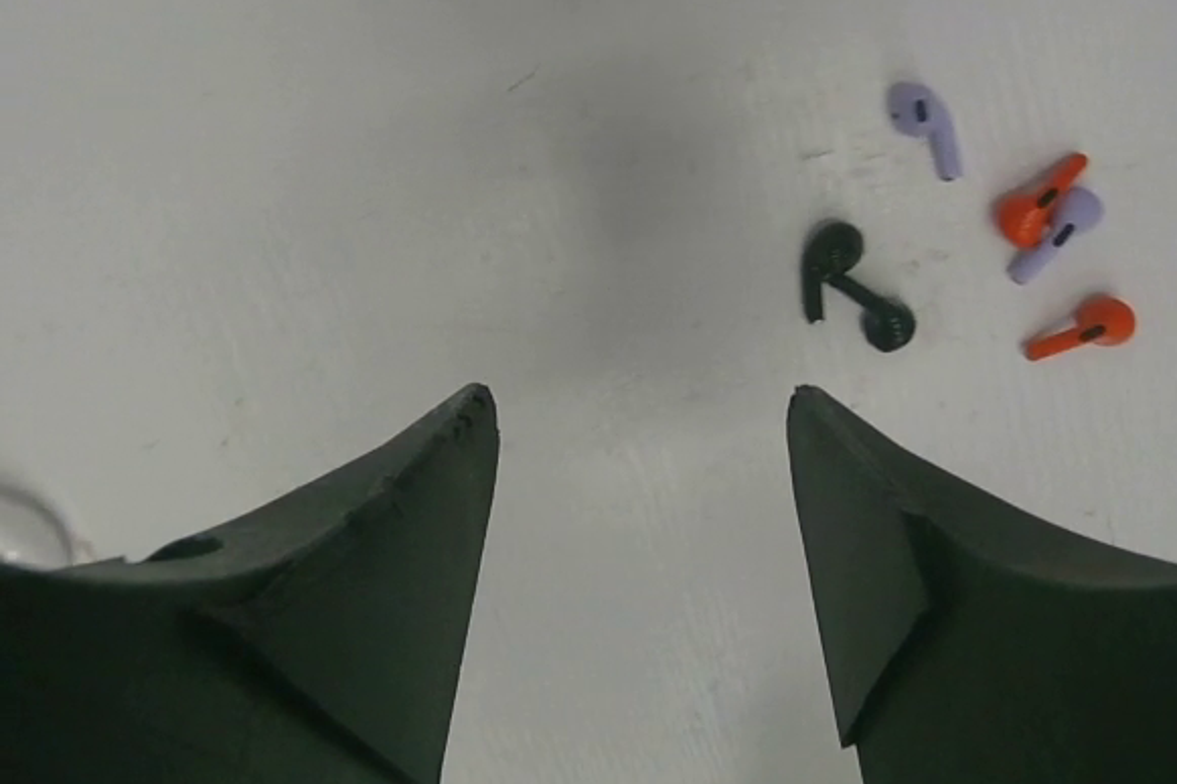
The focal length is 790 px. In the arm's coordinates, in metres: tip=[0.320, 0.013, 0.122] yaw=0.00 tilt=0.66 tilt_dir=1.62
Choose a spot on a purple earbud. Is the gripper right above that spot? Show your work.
Purple earbud: at (1078, 213)
Spot straight below the gripper: (658, 292)
Error right in the image ≈ 0.123 m
Error up in the image ≈ 0.028 m
Image right, in the arm's axes = (cos(yaw), sin(yaw)) = (cos(0.00), sin(0.00)) = (1.000, 0.000)
Image up, in the arm's axes = (-sin(yaw), cos(yaw)) = (0.000, 1.000)
Move = error right × image right + error up × image up = 0.123 × (1.000, 0.000) + 0.028 × (0.000, 1.000) = (0.123, 0.028) m
New position = tip + move = (0.320, 0.013) + (0.123, 0.028) = (0.443, 0.041) m
Length of the move = √(0.123² + 0.028²) = 0.126 m
Lined up (within 0.02 m)? 0.126 ≥ 0.02, so no
